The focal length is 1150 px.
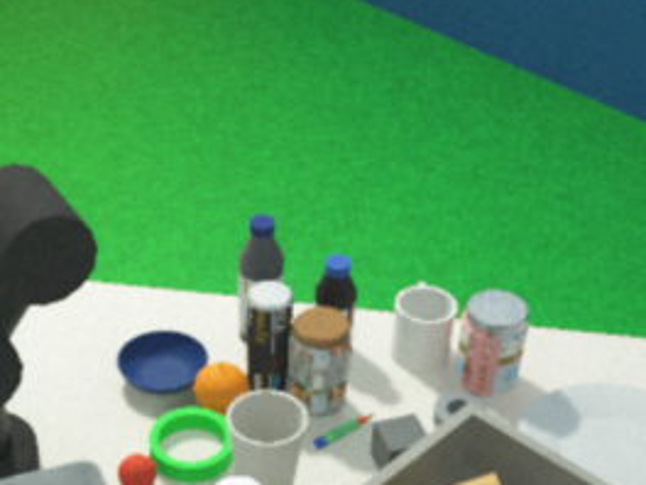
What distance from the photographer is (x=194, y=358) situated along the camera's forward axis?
1.374 metres

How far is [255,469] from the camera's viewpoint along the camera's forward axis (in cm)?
114.8

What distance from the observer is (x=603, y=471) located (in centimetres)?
126.5

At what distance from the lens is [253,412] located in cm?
119.4

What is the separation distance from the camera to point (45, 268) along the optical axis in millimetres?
1069

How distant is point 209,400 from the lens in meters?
1.281

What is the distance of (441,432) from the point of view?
1.199 meters
